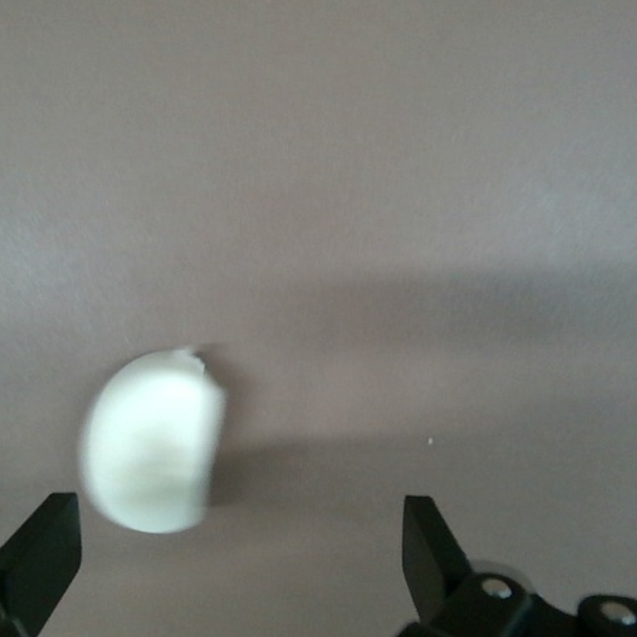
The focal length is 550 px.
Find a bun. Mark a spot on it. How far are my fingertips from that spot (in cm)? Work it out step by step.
Where the fingertips would meet: at (240, 527), depth ~ 16.4 cm
Bun: at (153, 441), depth ~ 20.9 cm
Forward = object depth - fingertip depth = 20.9 - 16.4 = 4.5 cm
Right of the fingertips ~ -3.6 cm
Down from the fingertips ~ -1.6 cm
Distance = sqrt(forward**2 + right**2 + down**2) = sqrt(4.5**2 + (-3.6)**2 + (-1.6)**2) = 6.0 cm
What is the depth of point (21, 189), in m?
0.21
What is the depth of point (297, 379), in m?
0.22
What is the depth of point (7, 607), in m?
0.11
